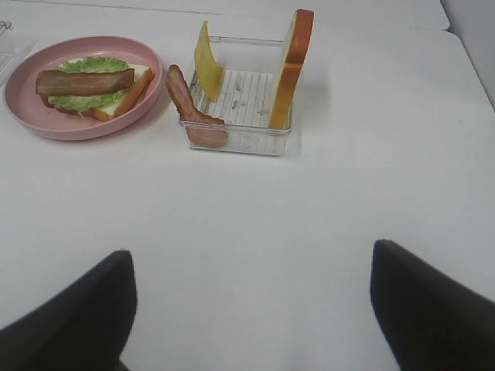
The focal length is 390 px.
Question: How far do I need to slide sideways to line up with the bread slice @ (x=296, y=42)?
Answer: Around 5.8 centimeters to the right.

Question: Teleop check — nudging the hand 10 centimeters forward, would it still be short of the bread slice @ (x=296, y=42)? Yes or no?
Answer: Yes

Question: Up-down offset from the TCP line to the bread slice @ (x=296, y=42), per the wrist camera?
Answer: Just 5.3 centimeters up.

